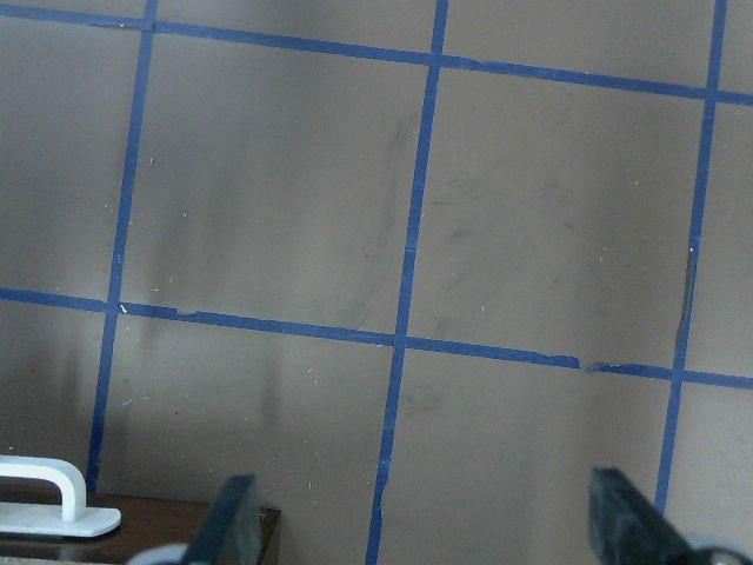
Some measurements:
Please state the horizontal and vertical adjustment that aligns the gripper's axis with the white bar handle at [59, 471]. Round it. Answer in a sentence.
The in-plane displacement from the gripper axis to the white bar handle at [59, 471] amounts to 21 centimetres to the left and 7 centimetres down.
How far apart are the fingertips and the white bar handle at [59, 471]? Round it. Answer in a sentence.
The separation between the fingertips and the white bar handle at [59, 471] measures 27 centimetres.
